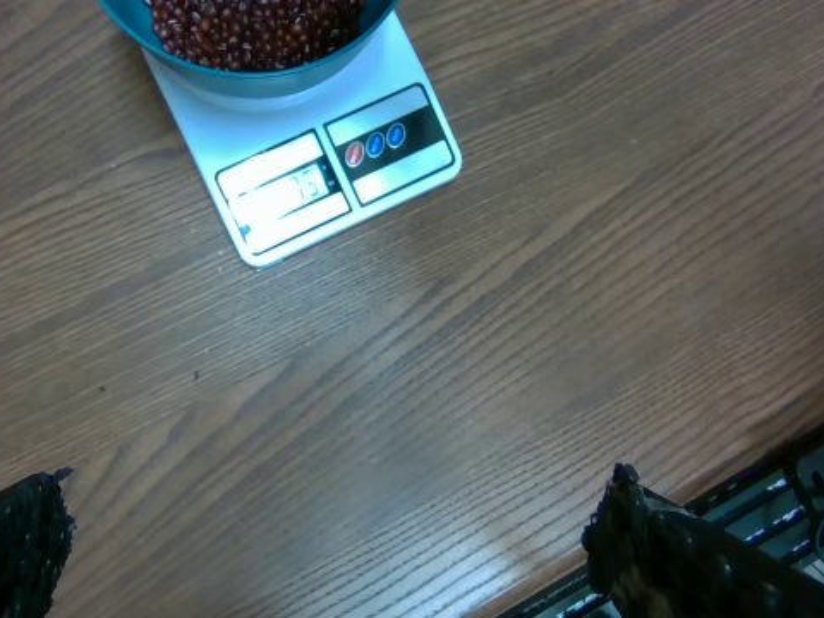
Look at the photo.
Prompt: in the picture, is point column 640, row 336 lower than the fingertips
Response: No.

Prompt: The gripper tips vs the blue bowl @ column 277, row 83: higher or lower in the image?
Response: Lower.

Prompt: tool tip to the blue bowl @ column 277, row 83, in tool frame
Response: Left by 0.03 metres; up by 0.05 metres; forward by 0.23 metres.

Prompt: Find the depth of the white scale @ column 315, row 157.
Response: 0.34 metres.

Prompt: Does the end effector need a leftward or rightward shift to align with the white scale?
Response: Left.

